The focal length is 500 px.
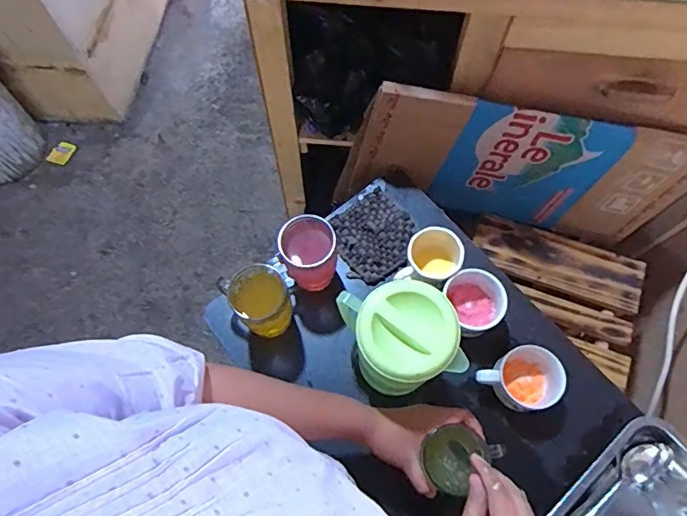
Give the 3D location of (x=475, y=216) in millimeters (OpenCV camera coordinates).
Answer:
(245, -76, 932)

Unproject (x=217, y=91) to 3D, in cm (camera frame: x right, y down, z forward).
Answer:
(-46.1, -60.8, 183.5)

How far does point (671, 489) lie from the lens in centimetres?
61.7

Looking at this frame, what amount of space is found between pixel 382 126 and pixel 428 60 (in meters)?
0.12

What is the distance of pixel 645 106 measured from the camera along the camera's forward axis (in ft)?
2.42

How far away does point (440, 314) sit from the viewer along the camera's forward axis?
54.0 centimetres

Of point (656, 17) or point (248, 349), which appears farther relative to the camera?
point (248, 349)

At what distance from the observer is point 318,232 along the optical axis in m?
0.69

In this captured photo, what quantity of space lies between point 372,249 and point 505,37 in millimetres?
342

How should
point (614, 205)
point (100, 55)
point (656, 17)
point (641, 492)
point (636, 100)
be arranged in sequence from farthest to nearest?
1. point (100, 55)
2. point (614, 205)
3. point (636, 100)
4. point (641, 492)
5. point (656, 17)

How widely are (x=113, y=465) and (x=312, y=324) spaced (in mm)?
554

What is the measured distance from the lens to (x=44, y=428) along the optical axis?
0.23 metres

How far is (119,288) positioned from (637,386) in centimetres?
142.7

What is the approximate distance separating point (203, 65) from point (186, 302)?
0.93m

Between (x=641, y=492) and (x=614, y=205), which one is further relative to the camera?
(x=614, y=205)

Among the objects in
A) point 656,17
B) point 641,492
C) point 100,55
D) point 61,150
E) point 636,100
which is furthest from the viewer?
point 61,150

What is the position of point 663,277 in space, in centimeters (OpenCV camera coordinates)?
(63.8, 3.9, 100.1)

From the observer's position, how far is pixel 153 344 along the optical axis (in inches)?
16.54

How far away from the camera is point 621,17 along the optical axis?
59.7cm

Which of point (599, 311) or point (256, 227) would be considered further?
point (256, 227)

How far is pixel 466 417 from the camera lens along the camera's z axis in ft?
1.93

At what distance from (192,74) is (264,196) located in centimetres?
62.8

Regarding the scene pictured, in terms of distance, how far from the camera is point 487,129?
74.9 cm
